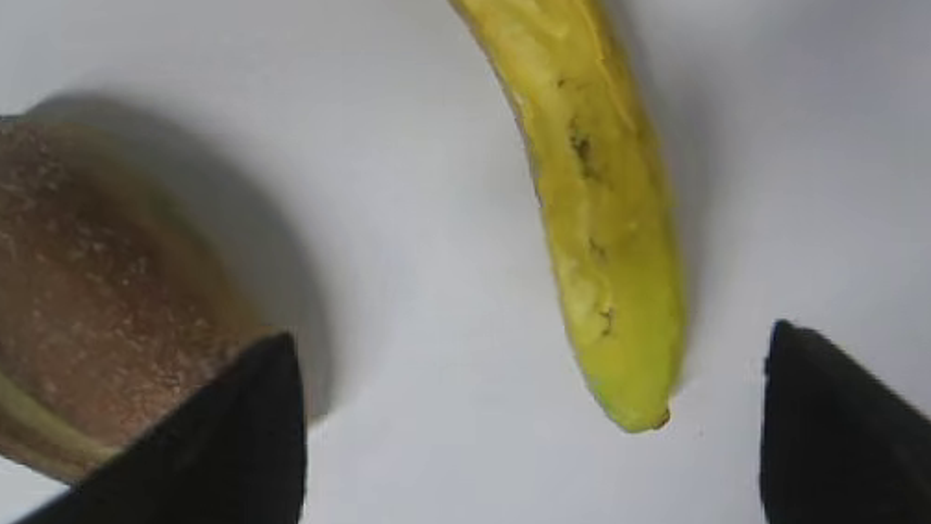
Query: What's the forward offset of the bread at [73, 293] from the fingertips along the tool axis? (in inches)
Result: 3.4 in.
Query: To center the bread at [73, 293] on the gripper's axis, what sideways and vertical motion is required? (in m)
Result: Left 0.103 m, then down 0.032 m.
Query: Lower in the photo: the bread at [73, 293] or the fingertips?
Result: The fingertips.
